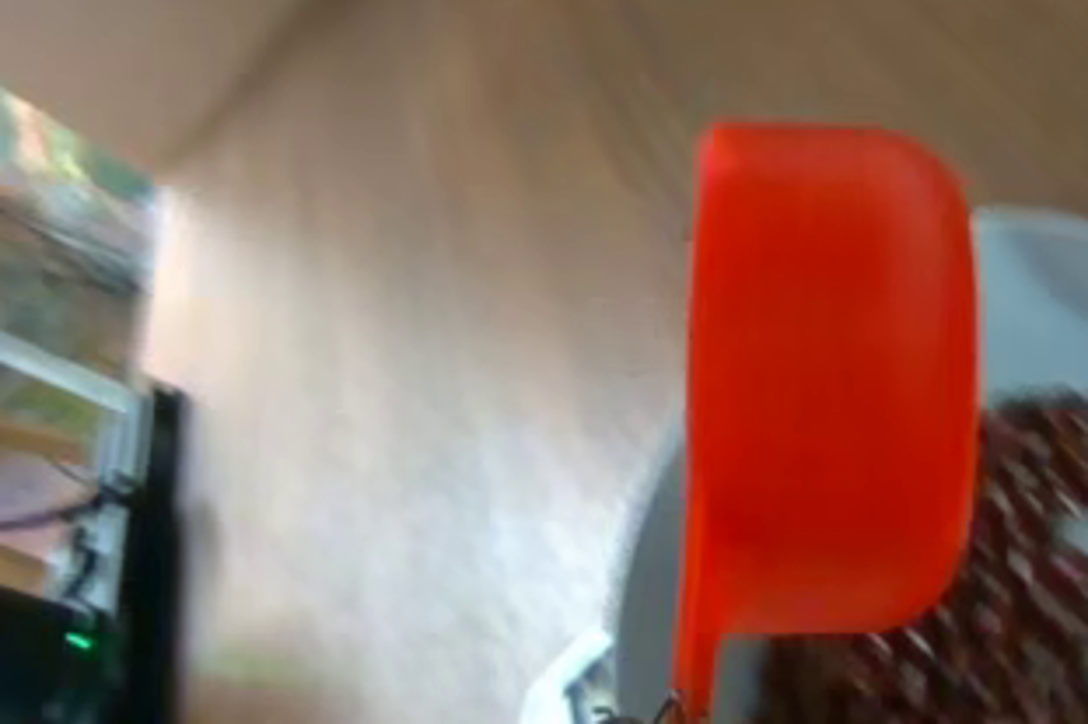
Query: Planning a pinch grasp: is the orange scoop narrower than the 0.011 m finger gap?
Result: nope
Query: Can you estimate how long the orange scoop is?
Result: ~0.048 m
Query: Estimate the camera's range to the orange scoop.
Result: ~0.102 m
